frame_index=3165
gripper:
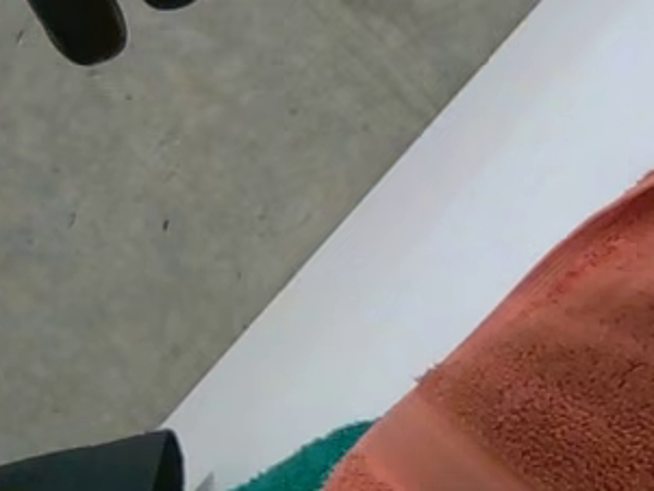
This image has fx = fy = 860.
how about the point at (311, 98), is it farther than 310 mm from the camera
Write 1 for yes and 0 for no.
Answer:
1
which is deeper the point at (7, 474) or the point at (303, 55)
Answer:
point at (303, 55)
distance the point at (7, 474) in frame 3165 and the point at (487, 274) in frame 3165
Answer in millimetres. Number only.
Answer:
239
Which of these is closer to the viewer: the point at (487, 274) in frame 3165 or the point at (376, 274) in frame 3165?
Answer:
point at (487, 274) in frame 3165
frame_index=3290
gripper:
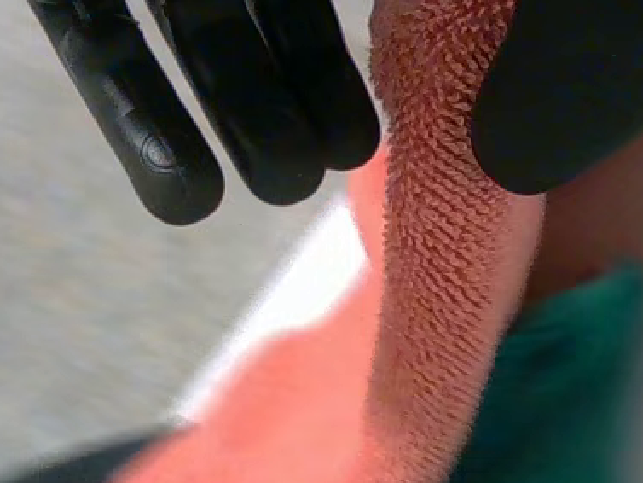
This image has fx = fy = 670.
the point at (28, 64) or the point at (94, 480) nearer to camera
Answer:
point at (94, 480)
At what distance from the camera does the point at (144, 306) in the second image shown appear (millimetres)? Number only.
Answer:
636
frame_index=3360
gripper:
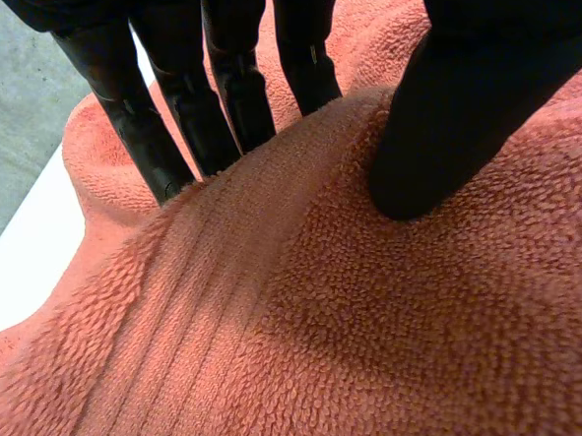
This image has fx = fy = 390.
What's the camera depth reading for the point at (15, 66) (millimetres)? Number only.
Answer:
485
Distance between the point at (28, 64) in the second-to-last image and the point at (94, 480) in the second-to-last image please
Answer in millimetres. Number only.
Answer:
375
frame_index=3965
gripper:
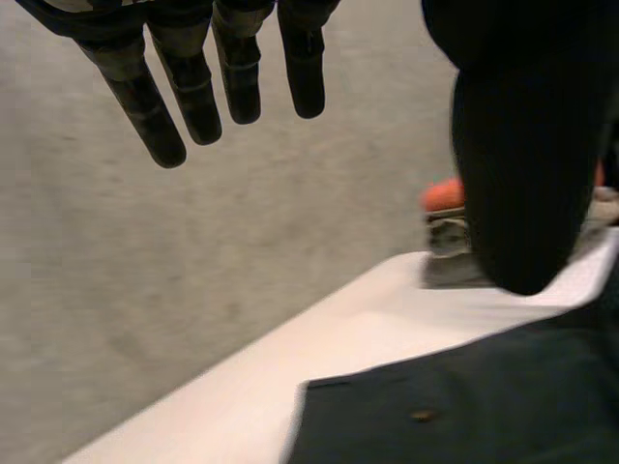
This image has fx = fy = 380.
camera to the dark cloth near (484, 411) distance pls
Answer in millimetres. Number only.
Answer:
289
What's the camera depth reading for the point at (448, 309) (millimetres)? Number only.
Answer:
514
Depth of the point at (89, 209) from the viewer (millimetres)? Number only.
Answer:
574
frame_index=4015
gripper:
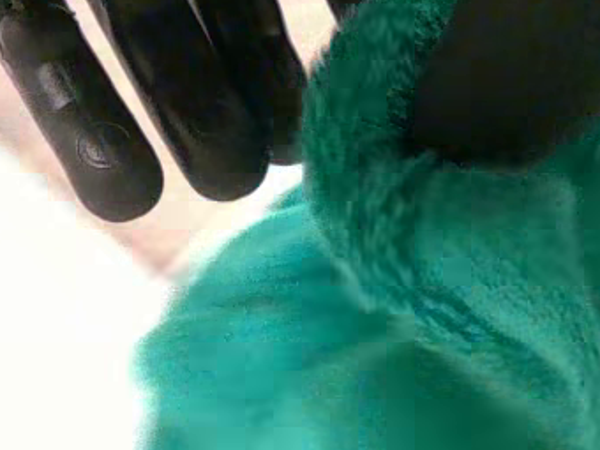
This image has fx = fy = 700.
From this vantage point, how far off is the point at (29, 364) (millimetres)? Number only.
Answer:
419
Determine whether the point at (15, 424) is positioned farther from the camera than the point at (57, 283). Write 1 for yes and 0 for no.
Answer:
0
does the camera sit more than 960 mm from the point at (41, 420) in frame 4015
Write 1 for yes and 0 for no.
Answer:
0
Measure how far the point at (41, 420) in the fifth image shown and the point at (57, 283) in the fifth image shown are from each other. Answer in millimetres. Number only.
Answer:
125
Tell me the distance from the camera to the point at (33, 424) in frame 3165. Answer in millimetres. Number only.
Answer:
655
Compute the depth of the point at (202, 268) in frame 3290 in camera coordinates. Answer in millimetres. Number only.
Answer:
644
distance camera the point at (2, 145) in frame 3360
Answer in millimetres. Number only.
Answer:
470
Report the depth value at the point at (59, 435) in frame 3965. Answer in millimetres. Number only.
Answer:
520
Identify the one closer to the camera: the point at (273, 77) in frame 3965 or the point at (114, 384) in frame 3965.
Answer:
point at (114, 384) in frame 3965
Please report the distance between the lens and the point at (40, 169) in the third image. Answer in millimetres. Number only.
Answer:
498
